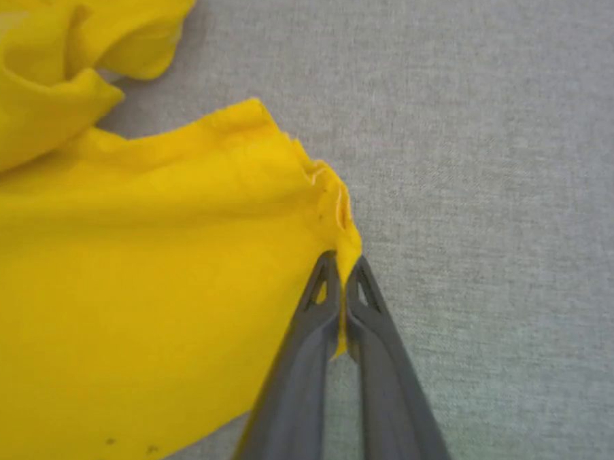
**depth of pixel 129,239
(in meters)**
0.133 m

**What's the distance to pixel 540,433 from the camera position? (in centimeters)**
10.1 cm

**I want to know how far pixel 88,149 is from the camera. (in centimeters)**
13.9 cm

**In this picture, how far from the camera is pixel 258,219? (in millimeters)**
131 mm

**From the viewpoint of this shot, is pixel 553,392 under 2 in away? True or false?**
False

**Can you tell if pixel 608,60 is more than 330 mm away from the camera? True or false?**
False

